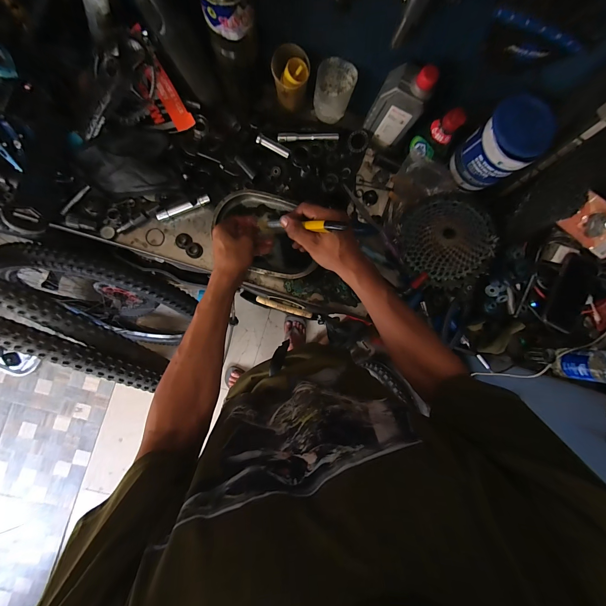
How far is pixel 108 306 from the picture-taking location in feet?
3.386

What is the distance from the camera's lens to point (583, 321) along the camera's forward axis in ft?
1.915

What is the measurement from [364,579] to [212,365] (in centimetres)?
30.7

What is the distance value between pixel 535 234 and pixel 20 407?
2.006 metres

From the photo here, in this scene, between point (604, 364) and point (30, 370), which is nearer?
point (604, 364)

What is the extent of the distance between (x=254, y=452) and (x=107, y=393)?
1400 millimetres

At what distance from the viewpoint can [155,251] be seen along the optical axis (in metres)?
0.556

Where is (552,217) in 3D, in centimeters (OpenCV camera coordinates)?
(45.6, -15.7, 51.4)

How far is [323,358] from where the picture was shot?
1.762 feet

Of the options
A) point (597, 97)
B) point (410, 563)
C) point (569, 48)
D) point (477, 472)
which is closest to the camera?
point (410, 563)

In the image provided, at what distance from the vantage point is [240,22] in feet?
1.283

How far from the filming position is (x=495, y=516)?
18.1 cm

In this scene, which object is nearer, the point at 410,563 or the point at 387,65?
the point at 410,563

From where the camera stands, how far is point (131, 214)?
546 millimetres

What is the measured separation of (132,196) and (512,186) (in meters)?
0.730

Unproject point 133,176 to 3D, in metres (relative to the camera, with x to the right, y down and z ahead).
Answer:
(-0.310, -0.232, 0.514)

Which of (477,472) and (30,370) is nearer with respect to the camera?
(477,472)

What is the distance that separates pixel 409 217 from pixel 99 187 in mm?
620

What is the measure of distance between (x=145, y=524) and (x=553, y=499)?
0.982 ft

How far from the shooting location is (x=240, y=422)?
13.95 inches

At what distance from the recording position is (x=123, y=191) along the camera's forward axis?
1.727ft

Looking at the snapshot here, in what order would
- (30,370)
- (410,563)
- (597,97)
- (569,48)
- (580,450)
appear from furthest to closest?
(30,370)
(580,450)
(597,97)
(569,48)
(410,563)

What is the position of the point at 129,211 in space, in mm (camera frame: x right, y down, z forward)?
(-337, -178, 547)
